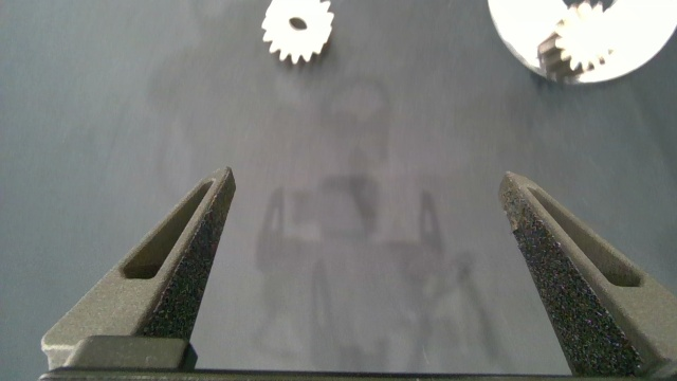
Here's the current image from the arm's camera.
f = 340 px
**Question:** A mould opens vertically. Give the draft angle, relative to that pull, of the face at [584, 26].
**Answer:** 81 degrees

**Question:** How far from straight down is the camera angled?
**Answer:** 3 degrees

